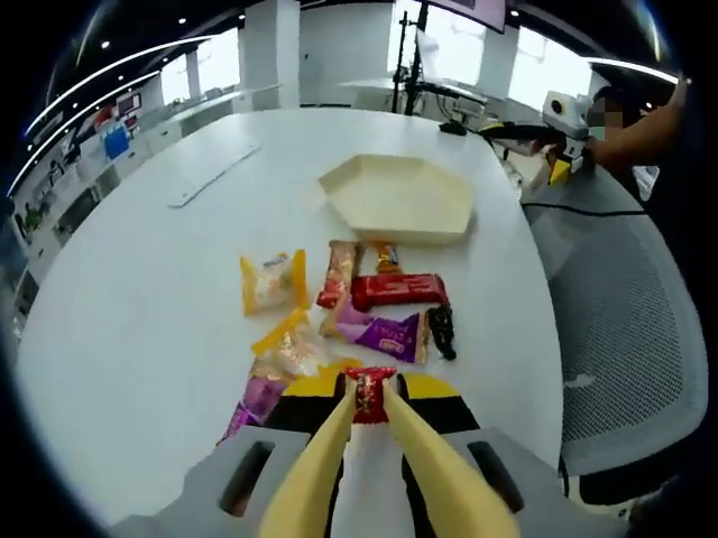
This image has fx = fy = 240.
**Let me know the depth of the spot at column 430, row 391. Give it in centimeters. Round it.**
8 cm

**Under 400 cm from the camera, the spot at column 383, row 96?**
yes

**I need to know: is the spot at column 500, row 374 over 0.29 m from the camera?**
no

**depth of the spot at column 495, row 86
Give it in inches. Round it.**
112 in

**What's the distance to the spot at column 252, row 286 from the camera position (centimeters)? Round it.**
18 cm

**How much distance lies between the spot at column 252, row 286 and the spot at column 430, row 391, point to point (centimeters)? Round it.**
16 cm

